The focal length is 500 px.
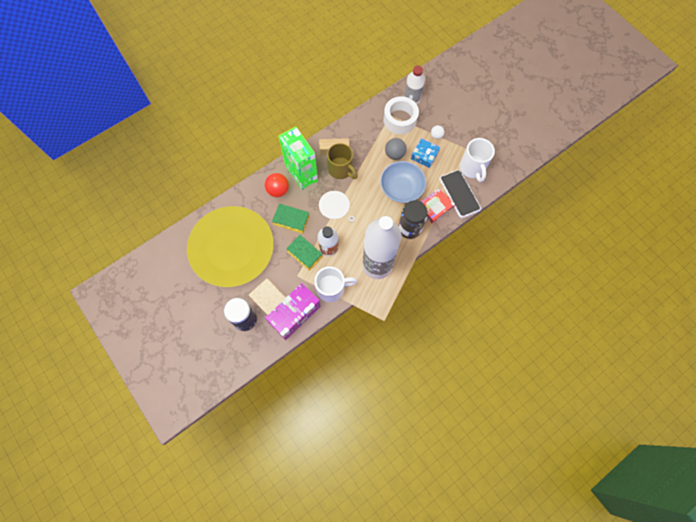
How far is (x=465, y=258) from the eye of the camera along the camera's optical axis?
7.785 feet

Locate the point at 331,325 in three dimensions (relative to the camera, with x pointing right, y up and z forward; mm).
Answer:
(-73, -295, 2267)

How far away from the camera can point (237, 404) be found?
2155 mm

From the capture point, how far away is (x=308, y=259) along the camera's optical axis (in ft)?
4.612

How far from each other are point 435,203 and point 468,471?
123.4 centimetres

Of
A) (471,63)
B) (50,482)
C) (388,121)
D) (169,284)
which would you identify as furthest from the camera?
(50,482)

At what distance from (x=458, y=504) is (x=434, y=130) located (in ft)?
4.908

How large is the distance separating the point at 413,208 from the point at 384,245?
0.217 m

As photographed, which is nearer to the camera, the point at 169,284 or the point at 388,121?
the point at 169,284

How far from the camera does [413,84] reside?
1514 millimetres

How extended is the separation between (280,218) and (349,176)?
246 millimetres

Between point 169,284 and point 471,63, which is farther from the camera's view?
point 471,63

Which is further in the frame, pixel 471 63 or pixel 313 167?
pixel 471 63

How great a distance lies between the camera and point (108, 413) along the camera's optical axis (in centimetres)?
214.1

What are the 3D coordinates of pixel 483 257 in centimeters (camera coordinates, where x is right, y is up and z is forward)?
(64.5, 1.9, 237.6)

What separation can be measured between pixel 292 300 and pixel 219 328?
0.749 feet

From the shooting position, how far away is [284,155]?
1448 millimetres

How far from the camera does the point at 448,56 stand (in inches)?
65.69

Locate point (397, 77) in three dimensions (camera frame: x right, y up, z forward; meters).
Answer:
(0.266, 0.990, 2.697)

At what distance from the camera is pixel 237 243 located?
145.0 centimetres

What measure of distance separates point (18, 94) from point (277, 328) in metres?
1.715

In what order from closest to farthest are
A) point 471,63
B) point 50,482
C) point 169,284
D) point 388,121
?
1. point 169,284
2. point 388,121
3. point 471,63
4. point 50,482

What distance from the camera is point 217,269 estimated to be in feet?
4.667
